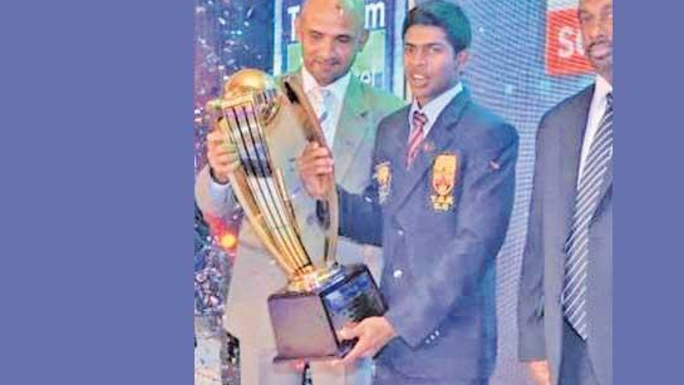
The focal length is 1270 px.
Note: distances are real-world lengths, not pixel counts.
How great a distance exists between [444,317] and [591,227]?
459 mm

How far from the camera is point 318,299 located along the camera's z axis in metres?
3.44

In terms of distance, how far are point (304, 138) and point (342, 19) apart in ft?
1.15

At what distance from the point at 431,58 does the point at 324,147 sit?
409 mm

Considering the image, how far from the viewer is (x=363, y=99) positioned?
140 inches

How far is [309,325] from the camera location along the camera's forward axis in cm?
348

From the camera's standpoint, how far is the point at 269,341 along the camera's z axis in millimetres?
3672

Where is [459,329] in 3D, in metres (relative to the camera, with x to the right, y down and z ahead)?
(0.31, 0.36, 3.35)

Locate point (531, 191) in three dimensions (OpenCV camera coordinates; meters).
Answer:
(0.49, 0.00, 3.30)

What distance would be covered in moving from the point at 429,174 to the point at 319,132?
374 millimetres

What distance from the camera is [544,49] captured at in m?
3.26

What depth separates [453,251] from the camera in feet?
11.0

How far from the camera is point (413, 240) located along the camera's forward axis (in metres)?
3.40

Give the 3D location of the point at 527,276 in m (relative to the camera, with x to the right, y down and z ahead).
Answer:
(0.48, 0.22, 3.29)

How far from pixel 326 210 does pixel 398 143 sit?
0.94 ft

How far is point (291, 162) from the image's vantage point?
11.8 feet

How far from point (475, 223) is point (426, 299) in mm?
239

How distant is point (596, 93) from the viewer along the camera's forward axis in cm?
319
